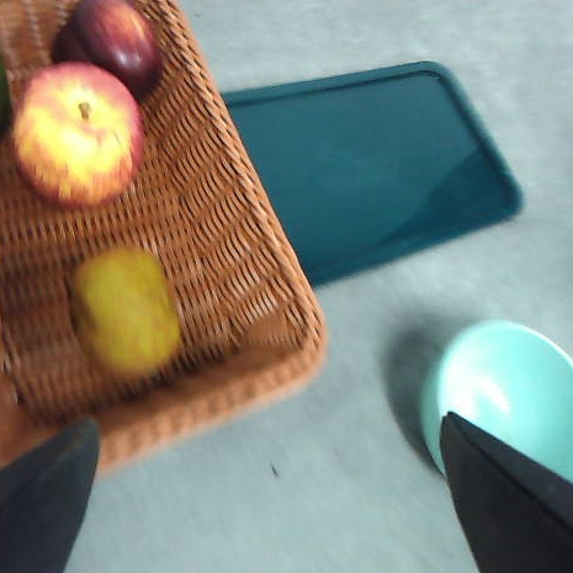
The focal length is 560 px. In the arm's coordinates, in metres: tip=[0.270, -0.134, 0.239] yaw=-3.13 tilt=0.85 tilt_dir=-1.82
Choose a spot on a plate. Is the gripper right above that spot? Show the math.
Plate: at (369, 166)
Going straight down, the gripper lands at: (166, 517)
Offset right in the picture ≈ 0.139 m
Offset up in the picture ≈ 0.261 m
Picture right, in the arm's axes = (cos(yaw), sin(yaw)) = (cos(-3.13), sin(-3.13)) = (-1.000, -0.012)
Picture up, in the arm's axes = (-sin(yaw), cos(yaw)) = (0.012, -1.000)
Move = offset right × picture right + offset up × picture up = 0.139 × (-1.000, -0.012) + 0.261 × (0.012, -1.000) = (-0.136, -0.263) m
Goal = tip + move = (0.270, -0.134) + (-0.136, -0.263) = (0.134, -0.397) m
Distance to move = √((-0.136)² + (-0.263)²) = 0.296 m
Lined up (within 0.02 m)? 0.296 ≥ 0.02, so no
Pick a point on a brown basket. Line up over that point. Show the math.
Brown basket: at (237, 245)
Going straight down, the gripper lands at: (166, 517)
Offset right in the picture ≈ 0.026 m
Offset up in the picture ≈ 0.151 m
Picture right, in the arm's axes = (cos(yaw), sin(yaw)) = (cos(-3.13), sin(-3.13)) = (-1.000, -0.012)
Picture up, in the arm's axes = (-sin(yaw), cos(yaw)) = (0.012, -1.000)
Move = offset right × picture right + offset up × picture up = 0.026 × (-1.000, -0.012) + 0.151 × (0.012, -1.000) = (-0.024, -0.151) m
Goal = tip + move = (0.270, -0.134) + (-0.024, -0.151) = (0.246, -0.285) m
Distance to move = √((-0.024)² + (-0.151)²) = 0.153 m
Already lined up (within 0.02 m)? 0.153 ≥ 0.02, so no
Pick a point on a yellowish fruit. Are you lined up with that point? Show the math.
Yellowish fruit: at (123, 311)
Going straight down, the gripper lands at: (166, 517)
Offset right in the picture ≈ -0.036 m
Offset up in the picture ≈ 0.092 m
Picture right, in the arm's axes = (cos(yaw), sin(yaw)) = (cos(-3.13), sin(-3.13)) = (-1.000, -0.012)
Picture up, in the arm's axes = (-sin(yaw), cos(yaw)) = (0.012, -1.000)
Move = offset right × picture right + offset up × picture up = -0.036 × (-1.000, -0.012) + 0.092 × (0.012, -1.000) = (0.037, -0.092) m
Goal = tip + move = (0.270, -0.134) + (0.037, -0.092) = (0.307, -0.226) m
Distance to move = √(0.037² + (-0.092)²) = 0.099 m
Lined up (within 0.02 m)? 0.099 ≥ 0.02, so no
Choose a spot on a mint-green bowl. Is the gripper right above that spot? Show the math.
Mint-green bowl: at (515, 396)
Going straight down, the gripper lands at: (166, 517)
Offset right in the picture ≈ 0.244 m
Offset up in the picture ≈ 0.085 m
Picture right, in the arm's axes = (cos(yaw), sin(yaw)) = (cos(-3.13), sin(-3.13)) = (-1.000, -0.012)
Picture up, in the arm's axes = (-sin(yaw), cos(yaw)) = (0.012, -1.000)
Move = offset right × picture right + offset up × picture up = 0.244 × (-1.000, -0.012) + 0.085 × (0.012, -1.000) = (-0.243, -0.088) m
Goal = tip + move = (0.270, -0.134) + (-0.243, -0.088) = (0.027, -0.222) m
Distance to move = √((-0.243)² + (-0.088)²) = 0.258 m
Lined up (within 0.02 m)? 0.258 ≥ 0.02, so no
